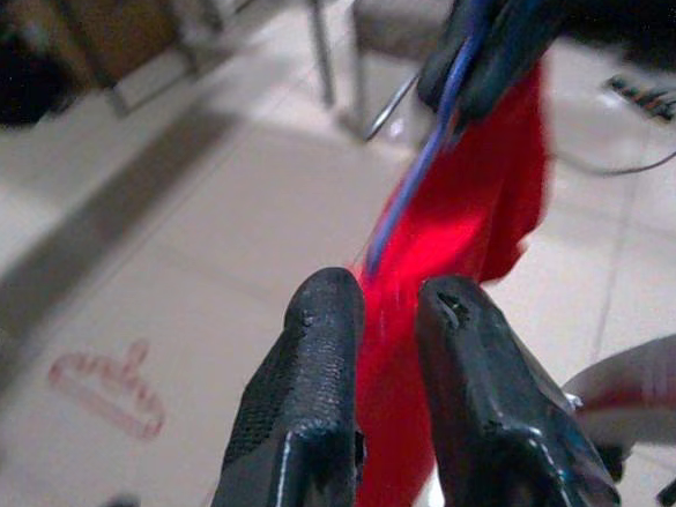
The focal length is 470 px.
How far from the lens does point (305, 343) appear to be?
68mm

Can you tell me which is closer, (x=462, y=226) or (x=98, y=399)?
(x=462, y=226)

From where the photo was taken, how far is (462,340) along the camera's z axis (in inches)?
2.70

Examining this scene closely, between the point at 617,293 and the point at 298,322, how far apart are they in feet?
3.668

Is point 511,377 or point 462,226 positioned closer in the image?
point 511,377

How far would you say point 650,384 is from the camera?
0.377m

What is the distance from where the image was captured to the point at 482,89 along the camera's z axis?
0.171 metres

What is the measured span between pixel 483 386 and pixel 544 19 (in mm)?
166

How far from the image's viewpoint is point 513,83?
190 mm

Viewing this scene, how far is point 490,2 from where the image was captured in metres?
0.171

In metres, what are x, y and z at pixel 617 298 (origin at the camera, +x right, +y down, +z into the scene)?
(0.604, 0.098, 0.999)

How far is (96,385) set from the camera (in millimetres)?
1021

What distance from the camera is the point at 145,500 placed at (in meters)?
0.871

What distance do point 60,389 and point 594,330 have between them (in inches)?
44.69

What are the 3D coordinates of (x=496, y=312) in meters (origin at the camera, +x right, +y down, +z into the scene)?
(0.026, 0.010, 0.076)

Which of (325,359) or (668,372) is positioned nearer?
(325,359)

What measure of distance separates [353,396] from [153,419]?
3.348 feet

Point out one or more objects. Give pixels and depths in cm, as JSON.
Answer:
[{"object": "shirt", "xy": [460, 230], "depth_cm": 18.7}]
